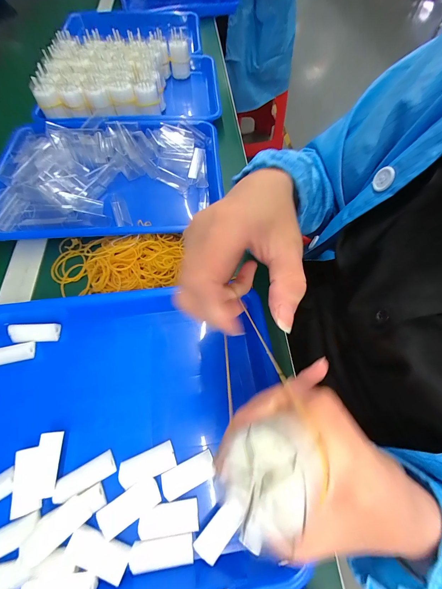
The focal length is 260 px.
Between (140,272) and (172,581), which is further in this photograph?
(140,272)

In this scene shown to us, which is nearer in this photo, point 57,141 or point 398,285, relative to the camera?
point 398,285

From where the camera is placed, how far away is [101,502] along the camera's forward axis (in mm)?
208

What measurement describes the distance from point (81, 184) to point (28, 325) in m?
0.220

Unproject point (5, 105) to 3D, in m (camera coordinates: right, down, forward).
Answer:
(-0.822, -0.718, 0.953)

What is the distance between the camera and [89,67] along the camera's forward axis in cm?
42.8

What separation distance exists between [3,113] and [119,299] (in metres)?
1.270

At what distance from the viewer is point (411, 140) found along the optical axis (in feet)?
0.690

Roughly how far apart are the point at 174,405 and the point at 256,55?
4.391ft

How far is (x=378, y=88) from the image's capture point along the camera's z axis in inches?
10.04

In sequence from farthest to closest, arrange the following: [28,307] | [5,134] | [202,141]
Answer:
[5,134] > [202,141] > [28,307]

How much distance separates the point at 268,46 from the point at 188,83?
79.8 cm

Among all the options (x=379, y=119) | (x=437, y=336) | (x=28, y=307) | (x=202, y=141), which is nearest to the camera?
(x=437, y=336)

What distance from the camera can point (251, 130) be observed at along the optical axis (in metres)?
1.637

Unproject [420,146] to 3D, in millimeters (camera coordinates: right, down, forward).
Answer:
(153, -114, 198)

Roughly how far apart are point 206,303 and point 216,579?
0.669 ft

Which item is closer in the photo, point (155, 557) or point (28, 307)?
point (155, 557)

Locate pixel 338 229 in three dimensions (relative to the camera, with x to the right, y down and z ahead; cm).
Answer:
(12.4, -7.0, 27.4)

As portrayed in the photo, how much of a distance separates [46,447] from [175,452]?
11.0cm

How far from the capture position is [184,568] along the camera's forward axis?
193 millimetres

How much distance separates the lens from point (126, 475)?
0.215 metres

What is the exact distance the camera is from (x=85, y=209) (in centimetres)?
35.4

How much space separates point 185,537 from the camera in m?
0.203
